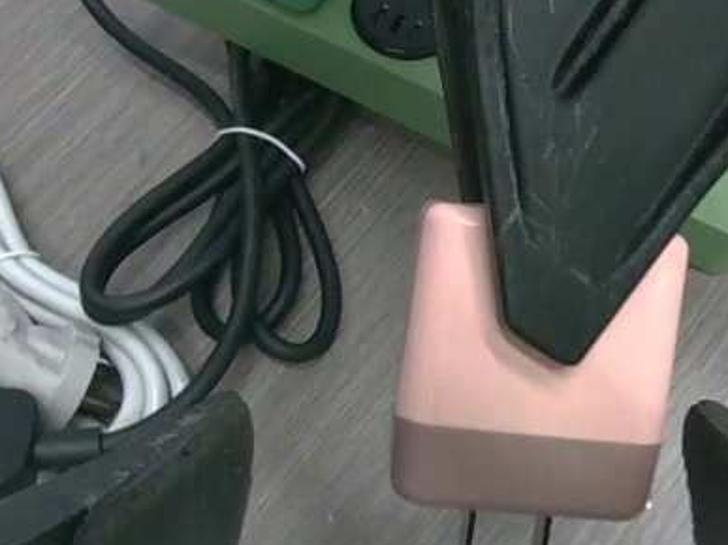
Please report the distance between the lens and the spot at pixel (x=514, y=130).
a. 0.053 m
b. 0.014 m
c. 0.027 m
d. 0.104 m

d

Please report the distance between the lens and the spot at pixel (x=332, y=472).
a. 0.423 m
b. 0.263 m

b

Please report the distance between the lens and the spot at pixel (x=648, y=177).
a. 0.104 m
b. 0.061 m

a

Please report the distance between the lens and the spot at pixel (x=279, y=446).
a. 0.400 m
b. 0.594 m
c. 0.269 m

c

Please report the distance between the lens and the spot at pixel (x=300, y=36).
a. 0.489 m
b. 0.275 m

b

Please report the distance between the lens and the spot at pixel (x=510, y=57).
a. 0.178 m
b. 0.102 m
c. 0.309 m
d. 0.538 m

b

